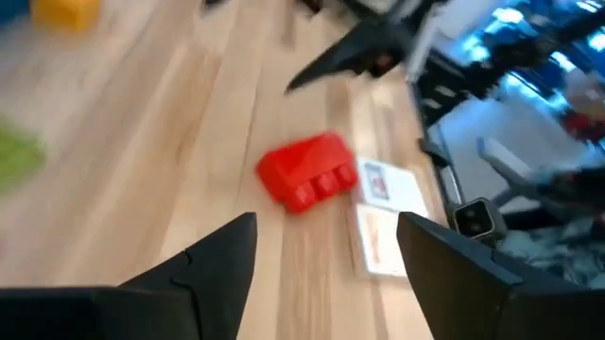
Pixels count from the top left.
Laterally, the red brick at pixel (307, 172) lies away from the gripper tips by 8 millimeters left.
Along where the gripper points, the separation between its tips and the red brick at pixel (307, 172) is 155 millimeters.
